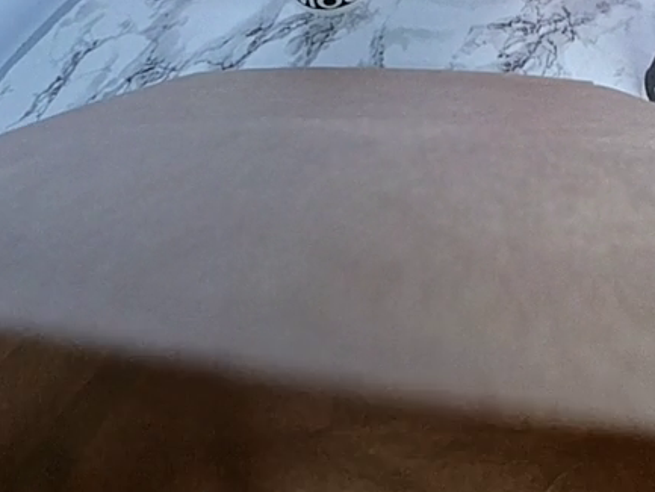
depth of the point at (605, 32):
368 millimeters
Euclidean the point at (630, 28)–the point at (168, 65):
402 millimeters
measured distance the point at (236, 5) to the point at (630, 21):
348 millimeters
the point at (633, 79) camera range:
355 millimeters
